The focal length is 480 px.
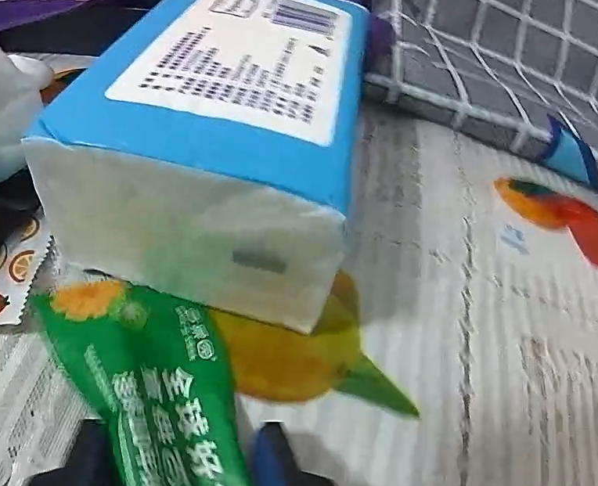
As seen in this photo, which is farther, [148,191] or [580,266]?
[580,266]

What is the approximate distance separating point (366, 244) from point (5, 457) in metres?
0.143

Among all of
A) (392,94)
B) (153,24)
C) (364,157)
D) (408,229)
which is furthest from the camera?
(392,94)

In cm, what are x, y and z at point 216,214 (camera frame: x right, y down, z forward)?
(-2.1, -0.7, 12.0)

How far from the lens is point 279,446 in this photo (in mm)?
106

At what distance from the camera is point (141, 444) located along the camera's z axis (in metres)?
0.107

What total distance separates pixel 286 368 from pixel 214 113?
76 mm

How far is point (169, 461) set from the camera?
0.107 meters

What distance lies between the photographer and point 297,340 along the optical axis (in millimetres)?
148

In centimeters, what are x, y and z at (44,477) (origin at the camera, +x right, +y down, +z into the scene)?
(-5.1, 4.8, 8.0)

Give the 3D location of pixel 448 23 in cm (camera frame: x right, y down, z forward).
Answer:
(12.3, -17.0, 33.5)

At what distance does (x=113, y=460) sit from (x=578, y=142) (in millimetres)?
284

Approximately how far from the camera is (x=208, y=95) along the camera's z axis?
13.0 cm

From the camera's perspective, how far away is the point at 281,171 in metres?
0.115

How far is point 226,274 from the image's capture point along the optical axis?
136 mm

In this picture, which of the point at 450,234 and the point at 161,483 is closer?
the point at 161,483

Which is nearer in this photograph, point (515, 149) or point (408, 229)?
point (408, 229)

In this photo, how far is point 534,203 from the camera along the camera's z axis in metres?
0.231

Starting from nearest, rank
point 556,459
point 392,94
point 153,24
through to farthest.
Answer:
point 556,459
point 153,24
point 392,94

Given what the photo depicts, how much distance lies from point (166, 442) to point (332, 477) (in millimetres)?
46

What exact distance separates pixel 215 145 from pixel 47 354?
0.078 metres

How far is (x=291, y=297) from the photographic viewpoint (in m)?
0.138

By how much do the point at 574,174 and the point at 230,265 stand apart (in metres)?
0.233
